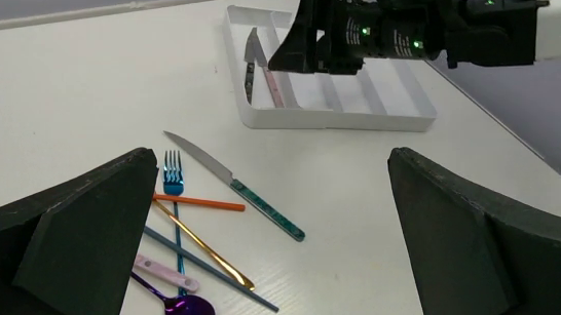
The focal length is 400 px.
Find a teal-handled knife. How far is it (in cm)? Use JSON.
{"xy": [195, 152], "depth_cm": 53.0}
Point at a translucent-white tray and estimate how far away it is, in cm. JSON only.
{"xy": [384, 97], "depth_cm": 72.8}
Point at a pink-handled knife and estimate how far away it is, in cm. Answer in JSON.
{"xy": [145, 264], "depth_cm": 41.3}
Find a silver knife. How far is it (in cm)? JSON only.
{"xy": [255, 51], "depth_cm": 70.4}
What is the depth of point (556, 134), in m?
0.754
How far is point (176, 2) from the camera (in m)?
0.782
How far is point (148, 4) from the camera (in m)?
0.753
